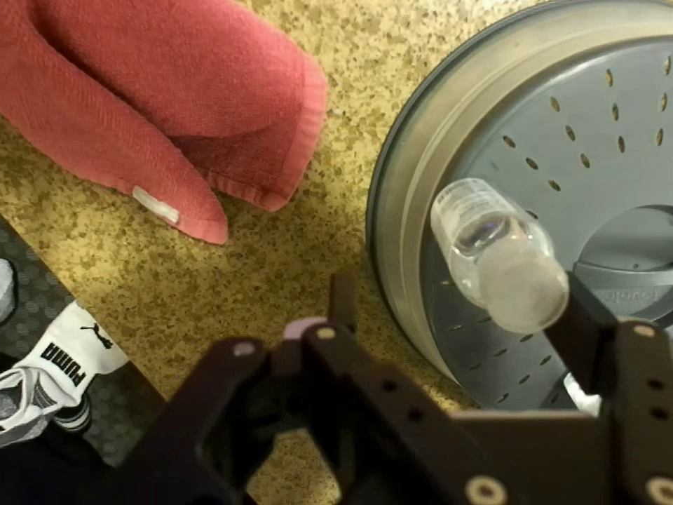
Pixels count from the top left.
From the viewpoint of this shot, is the counter at pixel (x=226, y=294) under 75cm away?
Options: Yes | No
Yes
What's the camera's distance to the grey disc at pixel (x=653, y=174)?
Options: 6.9cm | 15.1cm | 22.4cm | 10.2cm
22.4cm
What is the distance between the camera and the spot at pixel (x=627, y=131)?
Options: 60.5cm | 36.4cm | 21.9cm
21.9cm
please estimate depth for the pale-capped bottle at pixel (x=491, y=245)
Options: 15.9cm | 59.4cm | 114.9cm | 30.7cm
15.9cm
Checking: how far is the spot at pixel (x=580, y=332) from my camera right now?
Options: 27.4cm | 52.1cm | 99.1cm | 14.4cm
14.4cm
Tell me how far into the scene the spot at pixel (x=235, y=283) sits, measured from the camera.
Options: 34.2cm | 8.7cm | 67.7cm | 17.3cm
34.2cm
